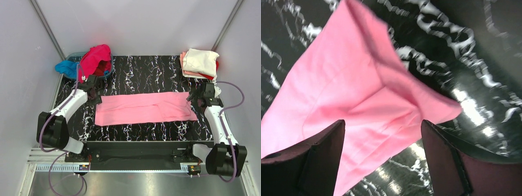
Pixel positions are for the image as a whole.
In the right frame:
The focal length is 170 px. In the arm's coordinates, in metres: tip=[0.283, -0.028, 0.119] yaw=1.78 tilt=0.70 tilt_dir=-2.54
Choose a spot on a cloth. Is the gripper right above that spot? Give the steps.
Cloth: at (370, 105)
Going straight down, the gripper lands at: (403, 102)
Offset right in the image ≈ -0.045 m
Offset up in the image ≈ -0.007 m
Image right, in the arm's axes = (cos(yaw), sin(yaw)) = (cos(1.78), sin(1.78)) = (-0.208, 0.978)
Image up, in the arm's axes = (-sin(yaw), cos(yaw)) = (-0.978, -0.208)
Move = offset right * image right + offset up * image up = -0.045 * (-0.208, 0.978) + (-0.007) * (-0.978, -0.208) = (0.016, -0.043) m
Goal = tip + move = (0.283, -0.028) + (0.016, -0.043) = (0.299, -0.071) m
Distance to move = sqrt(0.016^2 + (-0.043)^2) = 0.046 m
Lined up (within 0.02 m)? 0.046 >= 0.02, so no
